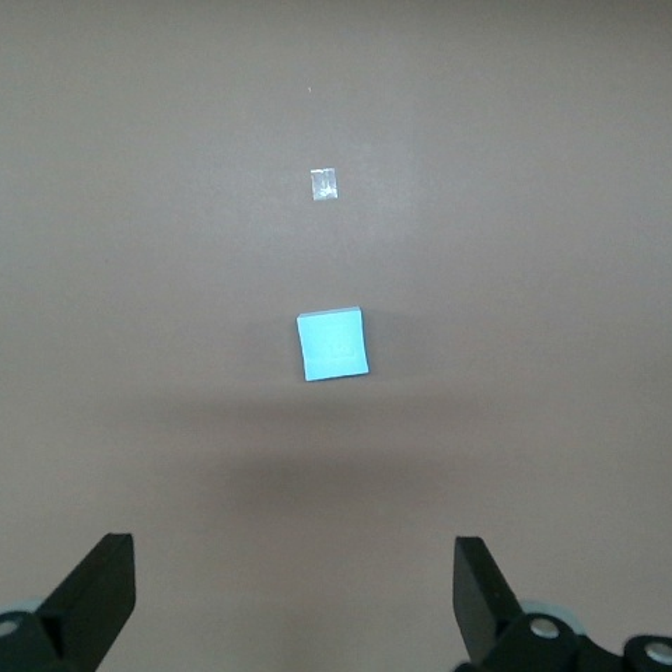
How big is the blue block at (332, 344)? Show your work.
Real size ≈ 6.2 cm
Opposite edges: (328, 311), (337, 377)
Size in the image = √((337 − 328)² + (377 − 311)²) = 67 px
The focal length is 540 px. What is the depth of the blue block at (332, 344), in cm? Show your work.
Depth = focal length × real size / size in the image = 540 × 6.2 / 67 = 50.0 cm
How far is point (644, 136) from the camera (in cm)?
53.7
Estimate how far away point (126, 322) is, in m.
0.560
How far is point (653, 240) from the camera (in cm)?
55.0
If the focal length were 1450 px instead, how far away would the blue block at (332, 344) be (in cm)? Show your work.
Depth = focal length × real size / size in the image = 1450 × 6.2 / 67 = 134.2 cm
